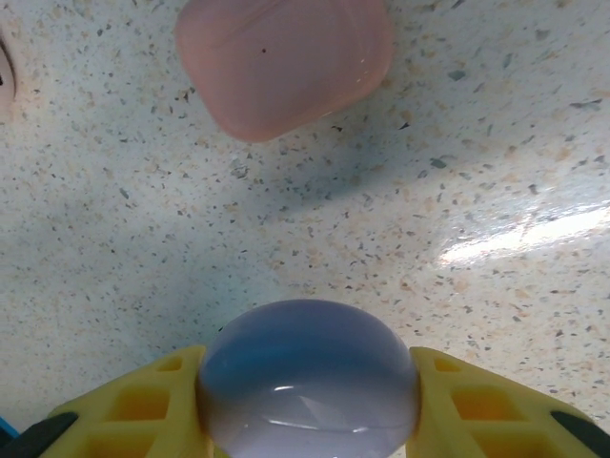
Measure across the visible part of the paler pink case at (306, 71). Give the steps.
Real span ~ 5.8 cm
Edges: (187, 71), (386, 71)
Span in the image = 386 - 187 = 199 px
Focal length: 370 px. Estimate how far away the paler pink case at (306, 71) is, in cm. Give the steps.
Distance from the camera = focal length * real span / span in the image = 370 * 5.8 / 199 = 10.8 cm
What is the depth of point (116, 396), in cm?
6.7
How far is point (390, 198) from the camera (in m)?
0.130
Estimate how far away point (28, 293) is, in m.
0.249
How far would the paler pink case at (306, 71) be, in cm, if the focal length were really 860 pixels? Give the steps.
Distance from the camera = focal length * real span / span in the image = 860 * 5.8 / 199 = 25.1 cm
